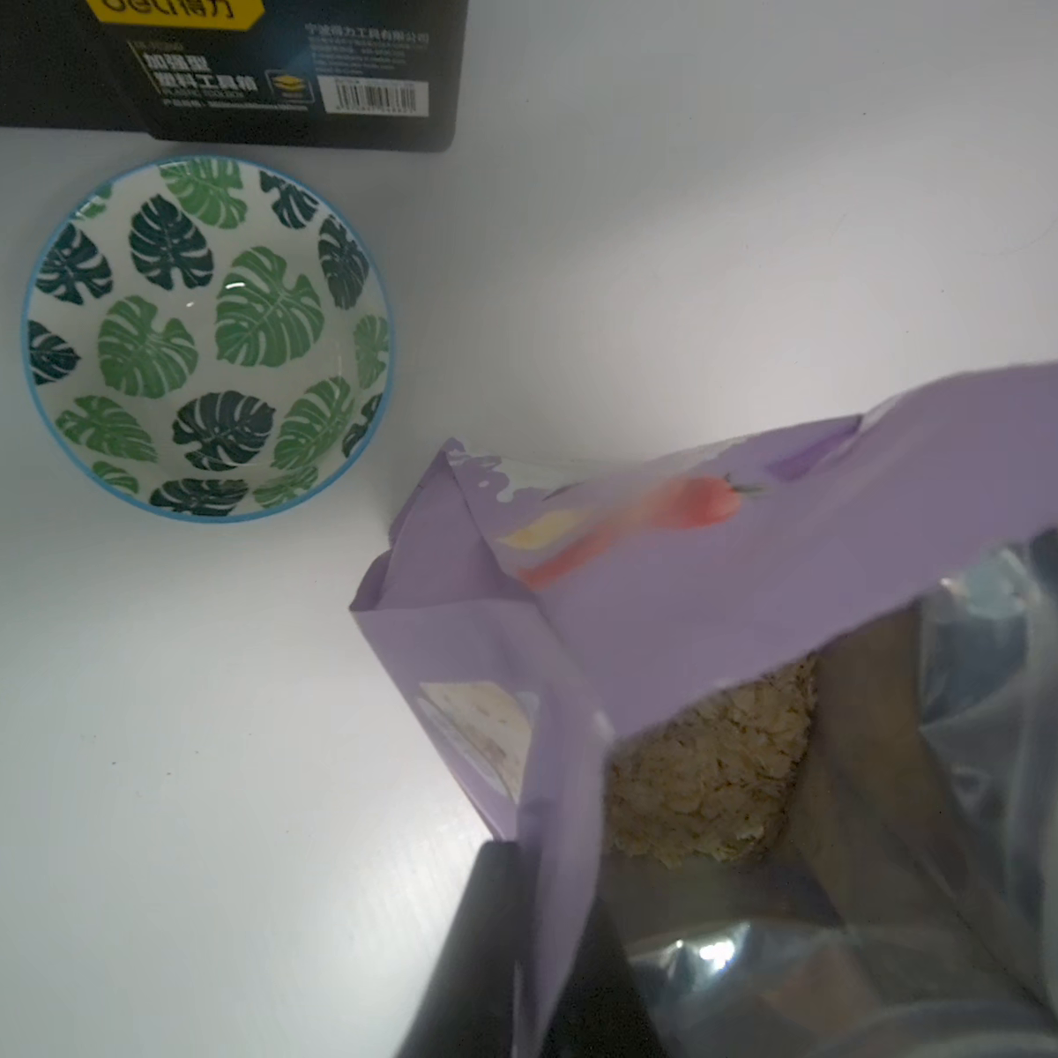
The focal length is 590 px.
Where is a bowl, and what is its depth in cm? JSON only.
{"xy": [207, 321], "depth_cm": 25.0}
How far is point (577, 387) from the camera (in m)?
0.286
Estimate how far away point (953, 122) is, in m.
0.328
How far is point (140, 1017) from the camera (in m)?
0.243
